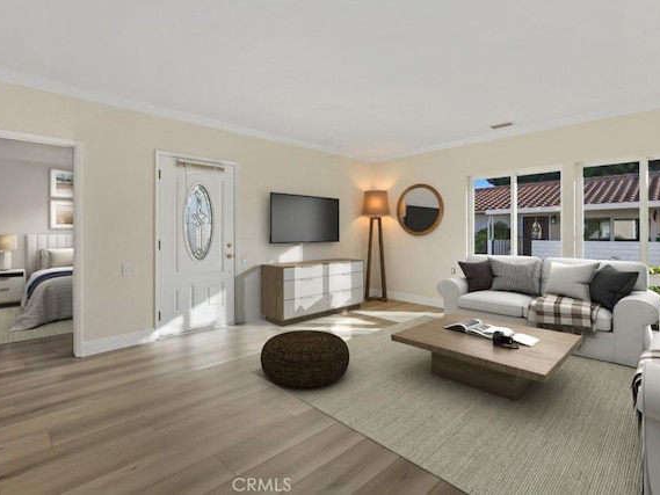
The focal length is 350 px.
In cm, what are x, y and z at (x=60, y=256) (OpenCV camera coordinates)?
(-449, 15, 579)

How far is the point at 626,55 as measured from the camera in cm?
288

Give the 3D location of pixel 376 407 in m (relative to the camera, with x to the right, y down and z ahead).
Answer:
(0.32, 1.11, 2.46)

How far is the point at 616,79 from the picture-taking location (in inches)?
131

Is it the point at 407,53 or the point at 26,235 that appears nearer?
the point at 407,53

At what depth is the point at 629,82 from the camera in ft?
11.2

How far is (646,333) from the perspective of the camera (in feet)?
10.1

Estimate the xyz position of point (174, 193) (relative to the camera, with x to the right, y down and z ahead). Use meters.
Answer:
(-1.82, -0.64, 4.10)

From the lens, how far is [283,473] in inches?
70.5

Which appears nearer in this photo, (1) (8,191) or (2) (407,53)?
(2) (407,53)

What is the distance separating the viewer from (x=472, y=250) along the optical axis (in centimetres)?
543

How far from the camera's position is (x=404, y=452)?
1.96m

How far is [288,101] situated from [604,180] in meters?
3.87

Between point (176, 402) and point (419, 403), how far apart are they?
1723 millimetres

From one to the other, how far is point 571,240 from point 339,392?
3666 mm

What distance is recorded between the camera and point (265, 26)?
243 cm

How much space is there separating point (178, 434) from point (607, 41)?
4024mm

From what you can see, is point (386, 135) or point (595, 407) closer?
point (595, 407)

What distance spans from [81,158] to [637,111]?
586 centimetres

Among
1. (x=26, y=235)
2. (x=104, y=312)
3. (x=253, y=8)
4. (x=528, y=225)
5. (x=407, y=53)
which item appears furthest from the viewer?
(x=26, y=235)

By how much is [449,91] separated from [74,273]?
4119 millimetres

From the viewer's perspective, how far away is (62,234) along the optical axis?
6.30 meters

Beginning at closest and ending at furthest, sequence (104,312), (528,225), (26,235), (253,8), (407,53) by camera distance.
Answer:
(253,8), (407,53), (104,312), (528,225), (26,235)
